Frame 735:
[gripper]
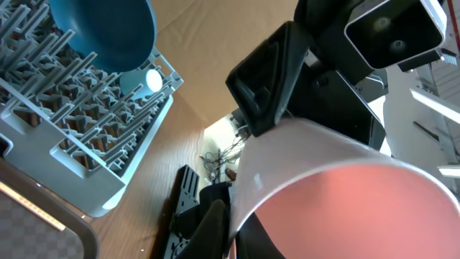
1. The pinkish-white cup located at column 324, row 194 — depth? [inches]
5.1 inches
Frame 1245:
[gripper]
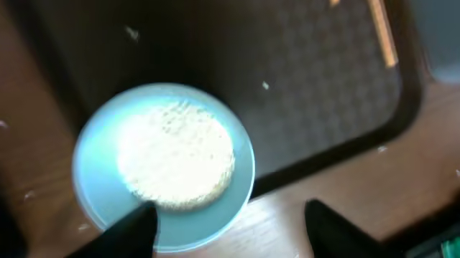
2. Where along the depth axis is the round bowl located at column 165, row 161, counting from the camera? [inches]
7.4 inches
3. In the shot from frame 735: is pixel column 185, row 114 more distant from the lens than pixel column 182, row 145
Yes
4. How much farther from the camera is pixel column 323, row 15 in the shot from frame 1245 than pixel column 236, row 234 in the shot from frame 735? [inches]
5.1 inches
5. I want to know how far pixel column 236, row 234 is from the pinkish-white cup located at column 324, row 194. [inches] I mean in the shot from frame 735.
3.1 inches
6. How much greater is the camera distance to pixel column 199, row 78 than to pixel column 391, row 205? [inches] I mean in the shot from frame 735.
32.8 inches
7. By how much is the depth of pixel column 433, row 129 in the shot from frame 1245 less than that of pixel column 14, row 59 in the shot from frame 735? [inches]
6.3 inches
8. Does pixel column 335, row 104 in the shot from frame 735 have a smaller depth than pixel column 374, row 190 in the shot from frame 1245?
Yes
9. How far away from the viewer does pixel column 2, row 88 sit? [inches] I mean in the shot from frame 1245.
7.1 inches
